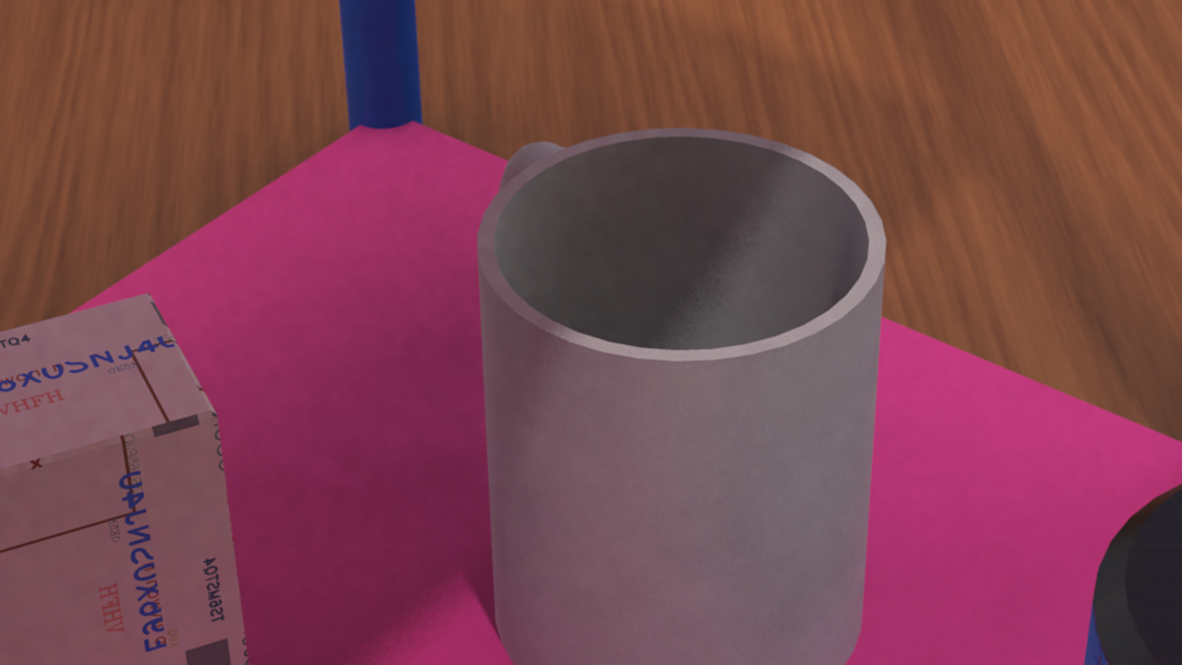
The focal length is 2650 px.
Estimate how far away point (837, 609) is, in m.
0.499
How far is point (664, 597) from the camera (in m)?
0.477
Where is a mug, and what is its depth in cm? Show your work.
Location: (679, 446)
Endpoints: (485, 396), (875, 396)
Apparent size = 875 - 485 = 390 px
Real size ≈ 7.1 cm
Distance = focal length × real size / apparent size = 2650 × 7.1 / 390 = 48.2 cm
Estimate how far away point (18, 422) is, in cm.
43.3
